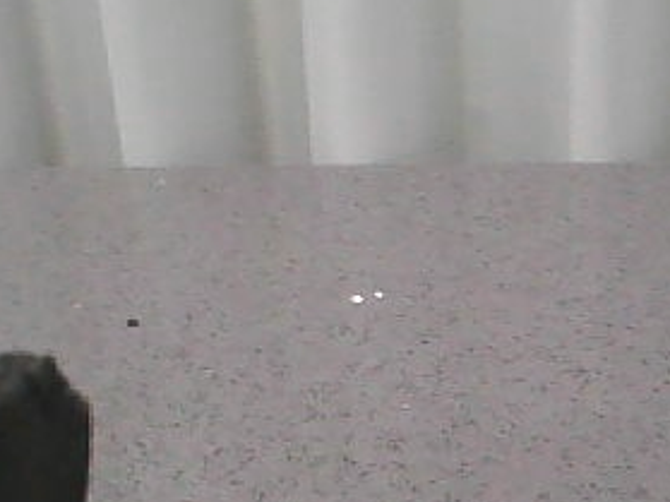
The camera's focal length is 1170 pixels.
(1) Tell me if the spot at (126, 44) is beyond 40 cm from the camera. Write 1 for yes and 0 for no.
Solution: 1
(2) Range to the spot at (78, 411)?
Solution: Its depth is about 10.8 cm.
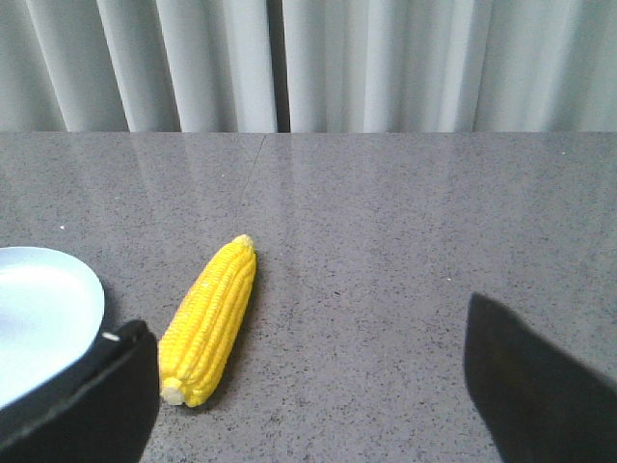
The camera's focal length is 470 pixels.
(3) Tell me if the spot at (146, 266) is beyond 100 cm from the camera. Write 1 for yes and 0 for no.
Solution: 0
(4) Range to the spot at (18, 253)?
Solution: Its depth is about 46.1 cm.
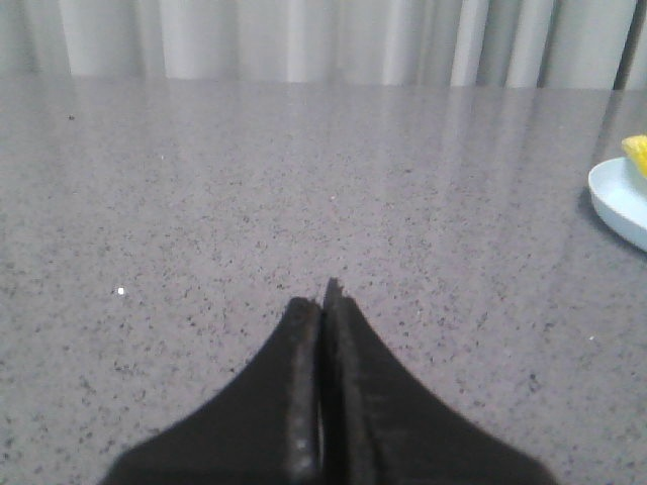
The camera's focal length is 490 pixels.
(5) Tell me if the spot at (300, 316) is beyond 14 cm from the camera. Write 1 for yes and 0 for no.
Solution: 0
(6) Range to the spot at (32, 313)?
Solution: Its depth is about 24.1 cm.
